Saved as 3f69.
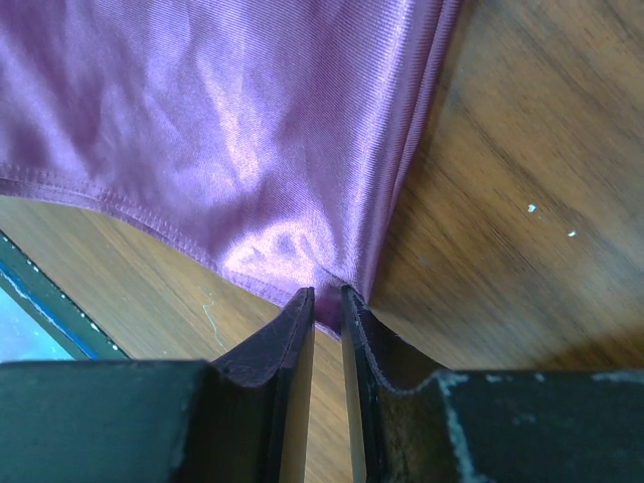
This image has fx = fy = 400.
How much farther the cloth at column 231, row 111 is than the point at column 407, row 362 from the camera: 5.3 cm.
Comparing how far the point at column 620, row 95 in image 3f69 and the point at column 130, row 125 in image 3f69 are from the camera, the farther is the point at column 130, row 125 in image 3f69.
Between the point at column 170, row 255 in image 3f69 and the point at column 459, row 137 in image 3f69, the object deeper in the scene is the point at column 170, row 255 in image 3f69.
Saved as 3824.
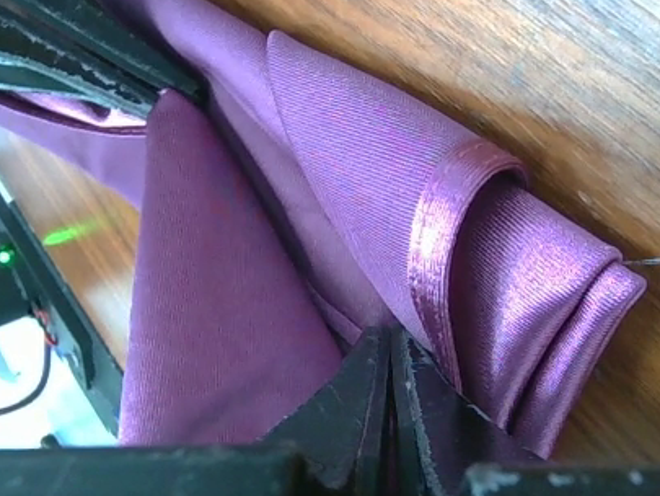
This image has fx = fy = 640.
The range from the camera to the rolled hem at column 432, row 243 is 10.1 cm.
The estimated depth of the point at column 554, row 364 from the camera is 10.2 cm.
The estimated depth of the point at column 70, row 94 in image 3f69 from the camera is 17.0 cm.
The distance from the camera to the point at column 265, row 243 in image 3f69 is 15.4 cm.
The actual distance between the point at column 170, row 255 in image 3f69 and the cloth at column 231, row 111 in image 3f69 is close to 10.5 cm.
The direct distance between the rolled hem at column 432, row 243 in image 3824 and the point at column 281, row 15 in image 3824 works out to 7.2 cm.
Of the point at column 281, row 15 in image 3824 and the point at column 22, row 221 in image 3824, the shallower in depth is the point at column 281, row 15 in image 3824.
